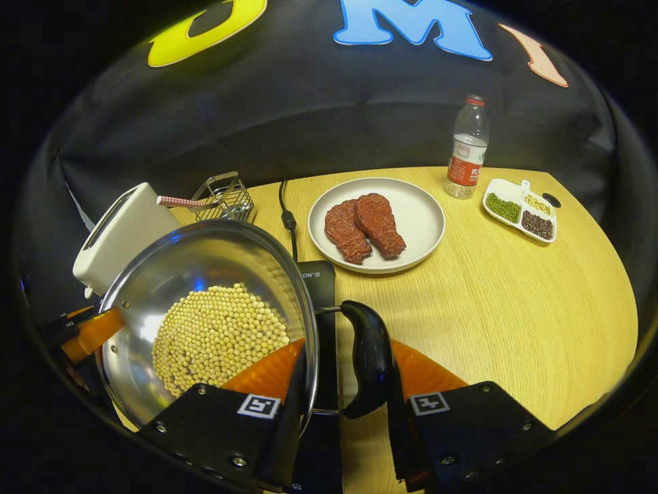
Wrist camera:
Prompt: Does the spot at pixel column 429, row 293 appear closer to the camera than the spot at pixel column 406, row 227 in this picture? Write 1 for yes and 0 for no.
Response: 1

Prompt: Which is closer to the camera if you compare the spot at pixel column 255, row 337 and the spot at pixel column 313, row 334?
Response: The spot at pixel column 313, row 334.

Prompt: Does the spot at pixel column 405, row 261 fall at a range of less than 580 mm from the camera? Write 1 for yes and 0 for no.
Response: 1

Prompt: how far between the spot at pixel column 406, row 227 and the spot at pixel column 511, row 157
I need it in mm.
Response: 439 mm.

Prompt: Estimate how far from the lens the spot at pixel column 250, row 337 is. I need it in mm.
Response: 174 mm.

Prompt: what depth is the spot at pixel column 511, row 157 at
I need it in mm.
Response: 387 mm.

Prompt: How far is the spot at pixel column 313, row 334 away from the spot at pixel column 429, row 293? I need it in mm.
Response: 200 mm.

